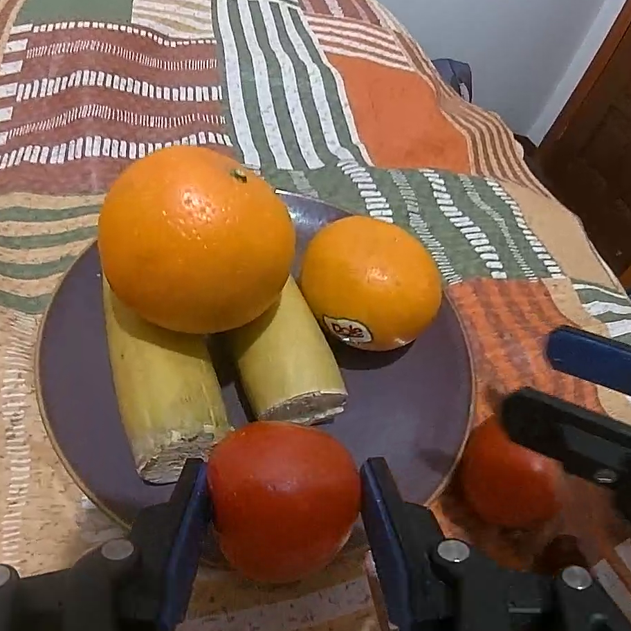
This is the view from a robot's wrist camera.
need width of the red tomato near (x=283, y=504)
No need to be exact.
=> Best guess: 4 cm.
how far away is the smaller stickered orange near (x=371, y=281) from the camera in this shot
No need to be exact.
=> Around 16 cm.
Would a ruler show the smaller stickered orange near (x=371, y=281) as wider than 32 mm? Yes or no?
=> Yes.
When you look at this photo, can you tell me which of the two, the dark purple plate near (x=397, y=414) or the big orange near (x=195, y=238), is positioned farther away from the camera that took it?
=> The dark purple plate is more distant.
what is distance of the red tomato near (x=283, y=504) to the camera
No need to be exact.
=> Approximately 10 cm.
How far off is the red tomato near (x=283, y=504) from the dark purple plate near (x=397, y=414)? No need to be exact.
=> Somewhere around 10 cm.
